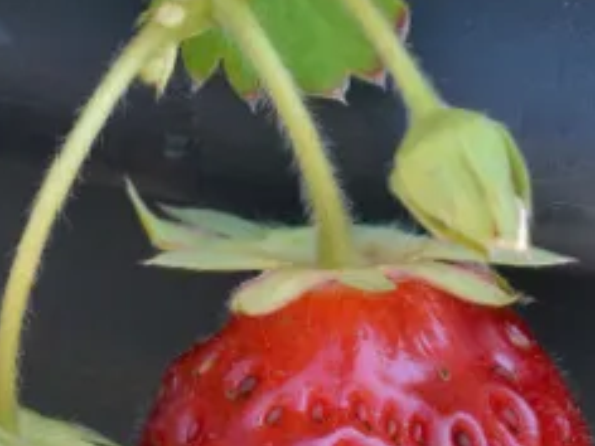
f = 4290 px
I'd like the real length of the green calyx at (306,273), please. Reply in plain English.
26 millimeters or so.
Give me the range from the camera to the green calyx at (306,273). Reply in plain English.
Roughly 267 millimeters.
